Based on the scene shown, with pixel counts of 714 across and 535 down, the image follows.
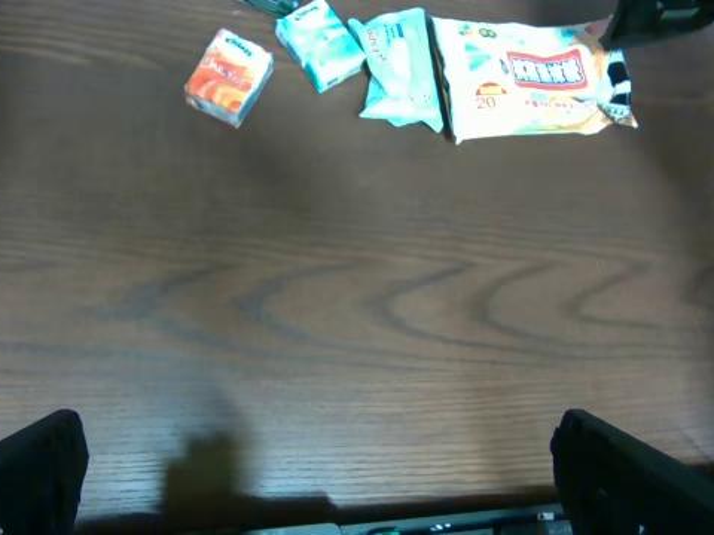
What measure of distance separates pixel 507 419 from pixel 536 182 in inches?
9.16

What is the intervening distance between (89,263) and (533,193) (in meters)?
0.41

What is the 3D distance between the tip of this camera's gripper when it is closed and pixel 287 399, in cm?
31.0

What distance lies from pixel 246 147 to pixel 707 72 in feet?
1.78

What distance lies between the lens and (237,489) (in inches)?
14.47

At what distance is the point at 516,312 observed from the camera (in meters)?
0.46

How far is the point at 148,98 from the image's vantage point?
411 mm

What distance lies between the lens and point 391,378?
0.42 m

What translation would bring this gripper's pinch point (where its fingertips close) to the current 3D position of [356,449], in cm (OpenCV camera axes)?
(0.8, 11.6, 30.3)

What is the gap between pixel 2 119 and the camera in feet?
1.23

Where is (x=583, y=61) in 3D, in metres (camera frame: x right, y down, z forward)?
(0.220, -0.201, 0.490)

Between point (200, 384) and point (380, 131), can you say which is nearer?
point (200, 384)

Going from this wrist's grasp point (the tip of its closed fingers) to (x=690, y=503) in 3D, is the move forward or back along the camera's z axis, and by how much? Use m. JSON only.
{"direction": "back", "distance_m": 0.029}

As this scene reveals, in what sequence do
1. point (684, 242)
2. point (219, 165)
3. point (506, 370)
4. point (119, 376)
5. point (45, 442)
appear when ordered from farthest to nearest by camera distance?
1. point (684, 242)
2. point (506, 370)
3. point (219, 165)
4. point (119, 376)
5. point (45, 442)

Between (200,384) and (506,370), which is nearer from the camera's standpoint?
(200,384)

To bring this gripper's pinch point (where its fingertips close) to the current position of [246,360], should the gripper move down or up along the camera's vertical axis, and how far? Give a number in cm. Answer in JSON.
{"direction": "down", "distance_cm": 4.2}

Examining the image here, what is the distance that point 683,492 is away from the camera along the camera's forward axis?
0.07 metres

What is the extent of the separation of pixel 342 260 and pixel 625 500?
0.36 meters

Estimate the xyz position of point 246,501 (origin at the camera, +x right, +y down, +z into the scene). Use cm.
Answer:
(-8.7, 18.2, 36.8)

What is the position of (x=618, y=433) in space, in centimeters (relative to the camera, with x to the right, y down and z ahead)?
(4.3, 2.7, 8.3)

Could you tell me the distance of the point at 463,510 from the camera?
411 mm

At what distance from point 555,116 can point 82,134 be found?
1.419 feet

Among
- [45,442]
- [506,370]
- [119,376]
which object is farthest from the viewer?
[506,370]

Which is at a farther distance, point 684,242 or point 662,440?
point 684,242

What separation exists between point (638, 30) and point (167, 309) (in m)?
0.45

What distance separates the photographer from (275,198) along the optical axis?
1.390 feet

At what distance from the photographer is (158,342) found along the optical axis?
373mm
